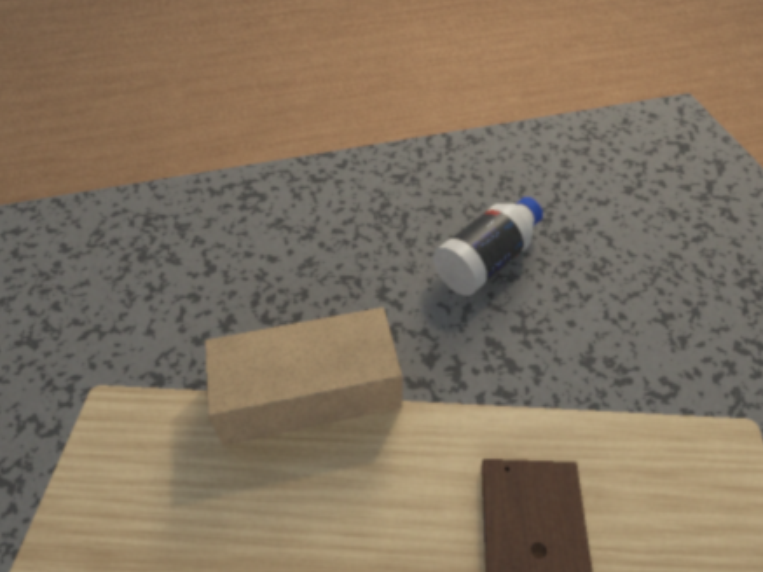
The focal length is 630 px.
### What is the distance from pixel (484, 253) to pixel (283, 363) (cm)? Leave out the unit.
20.9

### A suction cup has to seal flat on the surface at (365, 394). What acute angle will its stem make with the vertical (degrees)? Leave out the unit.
90

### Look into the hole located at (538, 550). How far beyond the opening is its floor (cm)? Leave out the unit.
0.5

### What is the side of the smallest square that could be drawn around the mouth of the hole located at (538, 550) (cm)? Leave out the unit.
1.1

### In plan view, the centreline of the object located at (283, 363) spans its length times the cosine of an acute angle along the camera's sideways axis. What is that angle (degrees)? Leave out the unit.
12

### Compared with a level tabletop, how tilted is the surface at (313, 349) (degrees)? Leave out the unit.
0

